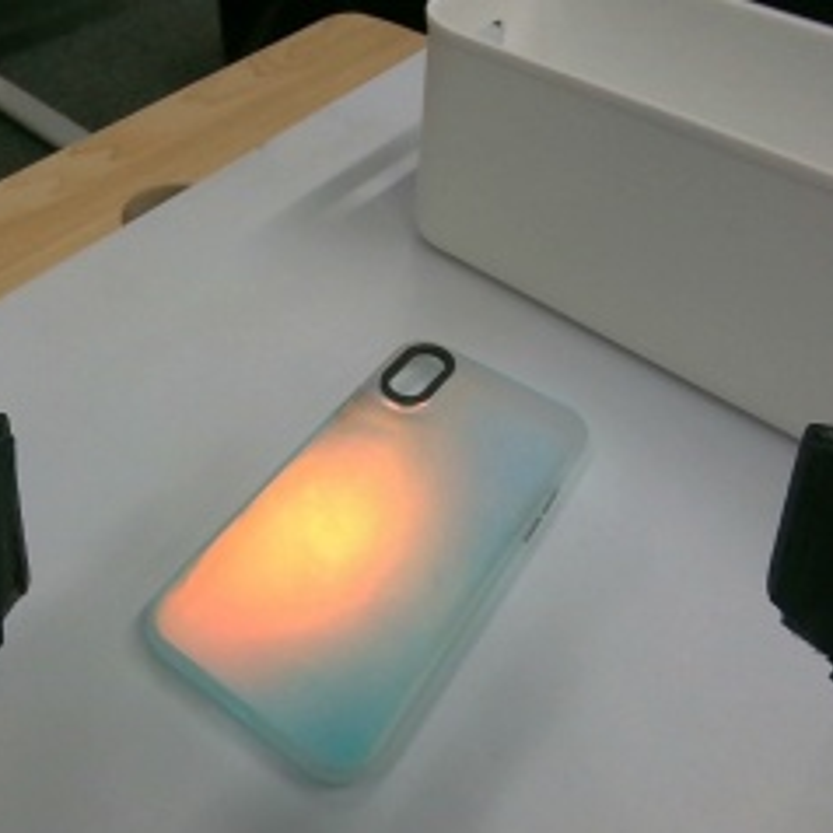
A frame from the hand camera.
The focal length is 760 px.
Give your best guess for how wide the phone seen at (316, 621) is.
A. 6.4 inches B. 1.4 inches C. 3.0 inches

C

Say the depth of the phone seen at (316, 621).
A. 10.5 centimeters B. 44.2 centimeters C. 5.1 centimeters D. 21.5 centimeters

D

